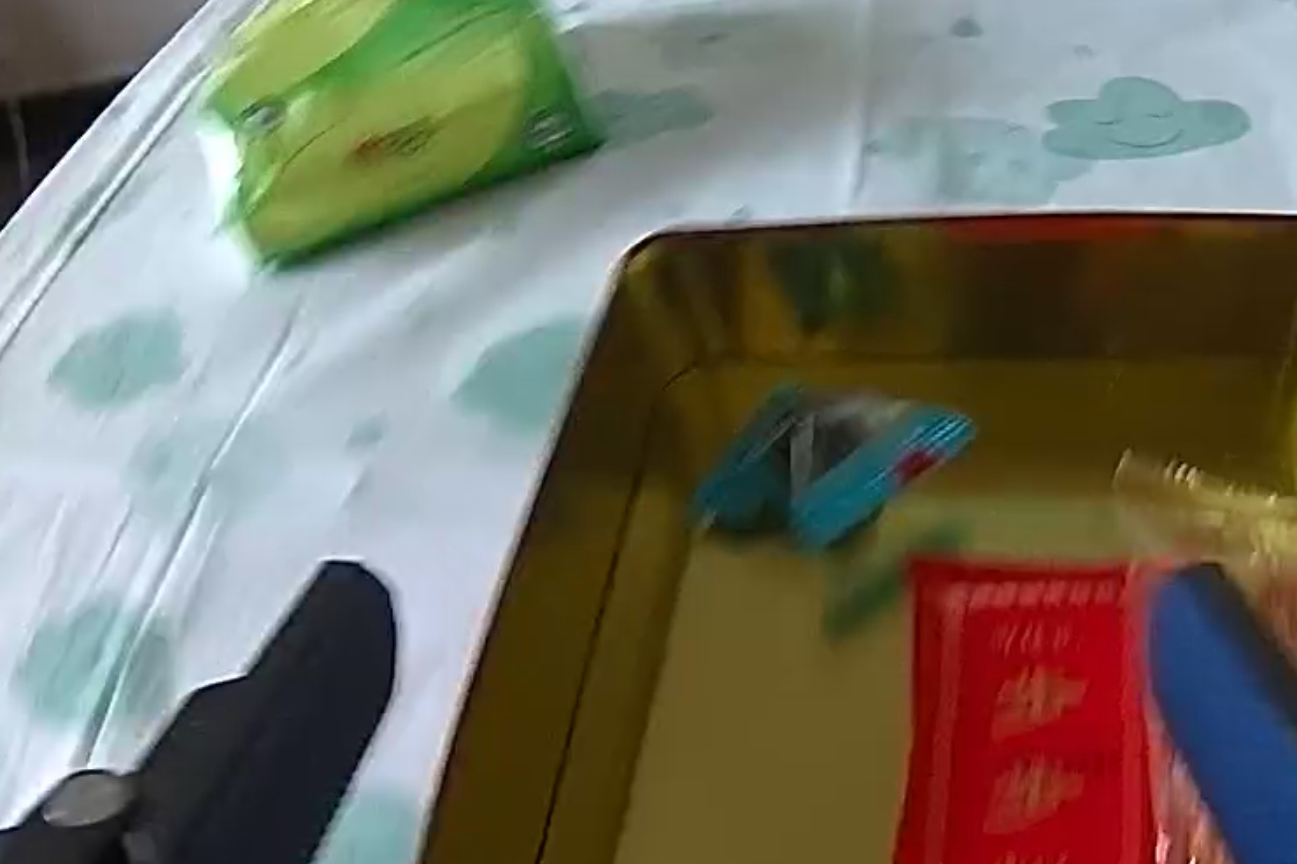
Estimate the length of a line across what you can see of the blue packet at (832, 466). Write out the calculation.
Actual span ~ 3.6 cm
Edges: (815, 552), (847, 393)
Span in pixels = sqrt((847 - 815)**2 + (552 - 393)**2) = 162 px
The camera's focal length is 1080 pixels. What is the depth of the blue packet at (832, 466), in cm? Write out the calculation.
Distance from the camera = focal length * actual span / span in pixels = 1080 * 3.6 / 162 = 24.0 cm
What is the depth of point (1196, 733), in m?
0.094
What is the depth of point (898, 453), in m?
0.229
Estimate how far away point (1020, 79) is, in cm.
36.5
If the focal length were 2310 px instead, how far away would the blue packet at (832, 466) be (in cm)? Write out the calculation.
Distance from the camera = focal length * actual span / span in pixels = 2310 * 3.6 / 162 = 51.3 cm
